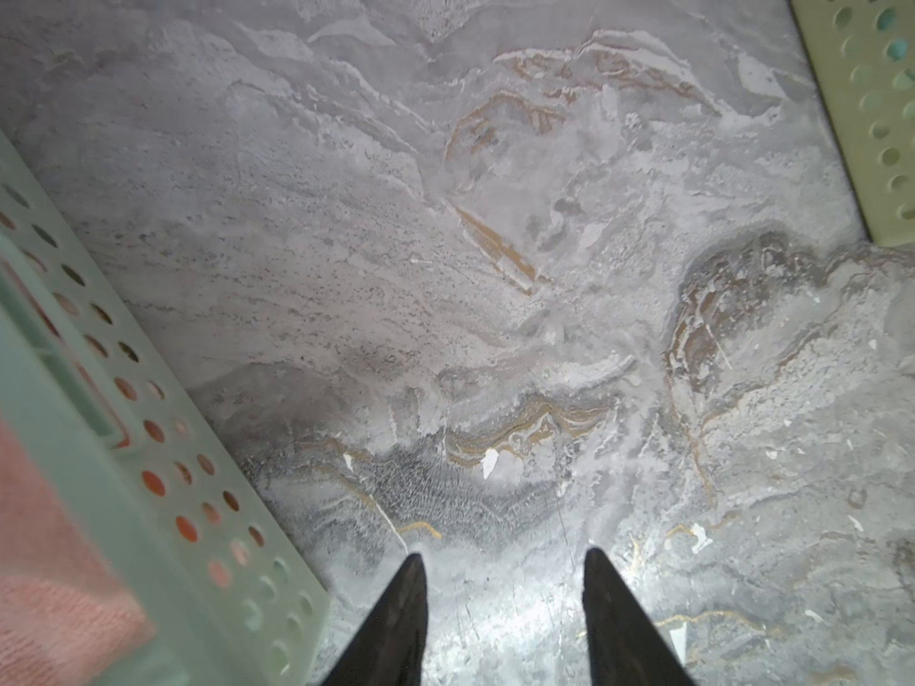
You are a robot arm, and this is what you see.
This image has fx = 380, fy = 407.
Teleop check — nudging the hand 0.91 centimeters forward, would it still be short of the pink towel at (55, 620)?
Yes

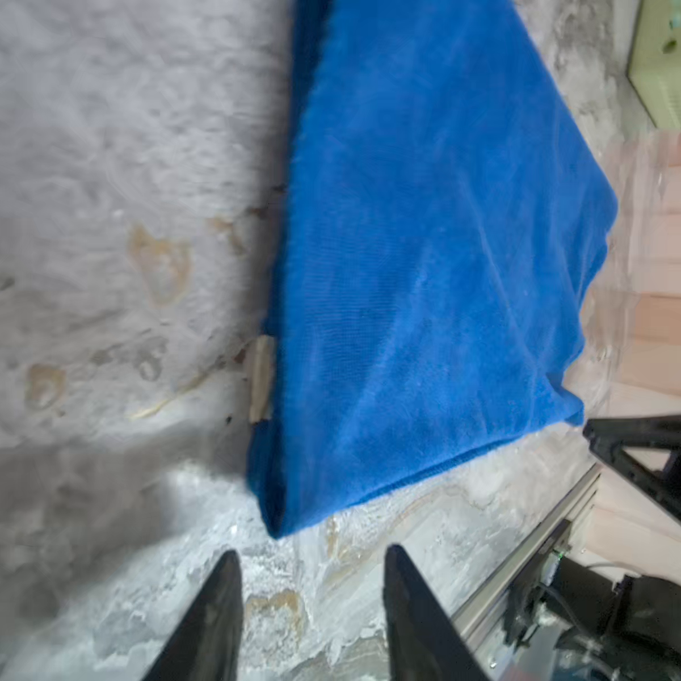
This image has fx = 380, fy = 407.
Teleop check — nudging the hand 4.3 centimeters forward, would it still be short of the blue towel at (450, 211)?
Yes

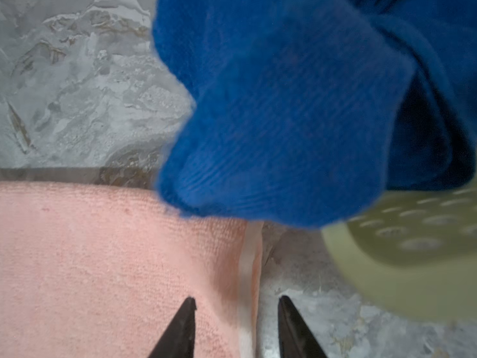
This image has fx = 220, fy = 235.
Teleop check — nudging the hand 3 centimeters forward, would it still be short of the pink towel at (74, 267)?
Yes

